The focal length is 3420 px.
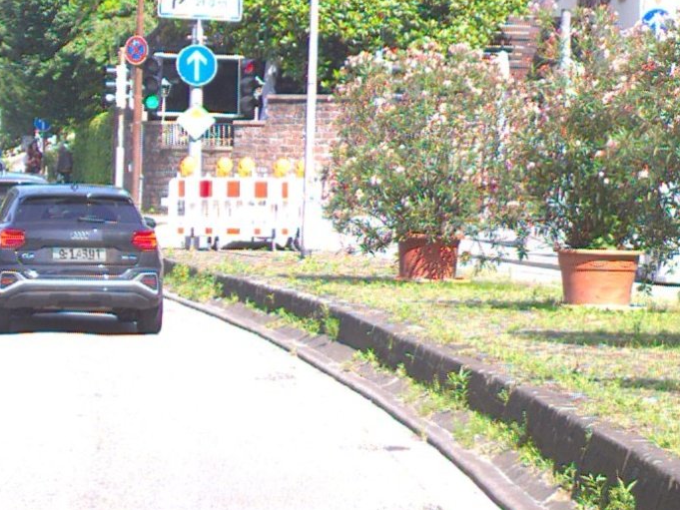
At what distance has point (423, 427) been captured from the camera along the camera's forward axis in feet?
73.4

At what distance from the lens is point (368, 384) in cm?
2701

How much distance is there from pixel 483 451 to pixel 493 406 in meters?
2.32

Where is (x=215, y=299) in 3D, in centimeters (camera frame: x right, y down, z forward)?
(-150, 54, 4139)

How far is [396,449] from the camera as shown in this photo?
20562 millimetres

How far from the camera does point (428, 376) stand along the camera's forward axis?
25866 mm

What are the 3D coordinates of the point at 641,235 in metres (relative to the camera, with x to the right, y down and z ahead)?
(2.77, -0.18, 31.48)

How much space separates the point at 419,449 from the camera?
20549 millimetres

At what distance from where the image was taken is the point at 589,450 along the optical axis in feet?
57.2

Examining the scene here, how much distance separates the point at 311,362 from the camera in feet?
97.6

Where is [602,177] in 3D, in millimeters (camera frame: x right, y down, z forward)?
(2412, -709, 31473)

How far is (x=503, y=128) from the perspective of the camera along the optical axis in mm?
37579

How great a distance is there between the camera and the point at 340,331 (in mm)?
32582
